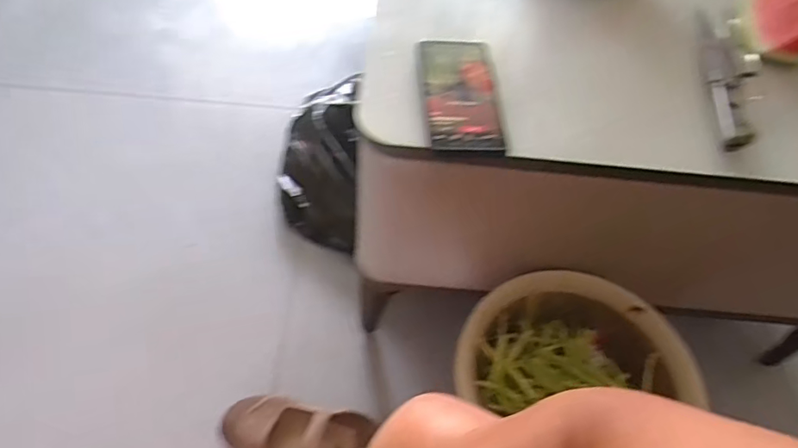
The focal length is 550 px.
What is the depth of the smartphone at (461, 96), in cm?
54.4
